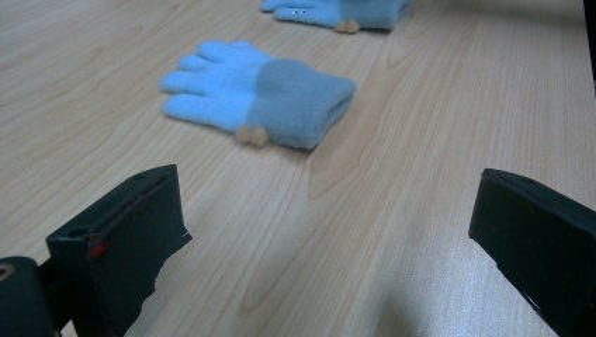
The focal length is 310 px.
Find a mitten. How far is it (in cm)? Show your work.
Position in the image: (349, 16)
Endpoints: (276, 16), (401, 16)
Apparent span = 401 − 276 = 125 px
Actual span ≈ 10.8 cm
Depth = focal length × actual span ÷ apparent span = 310 × 10.8 ÷ 125 = 26.8 cm
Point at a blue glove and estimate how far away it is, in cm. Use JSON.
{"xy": [250, 94], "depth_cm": 18.7}
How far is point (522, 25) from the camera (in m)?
0.25
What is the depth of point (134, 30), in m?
0.27
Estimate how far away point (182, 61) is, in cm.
22.2
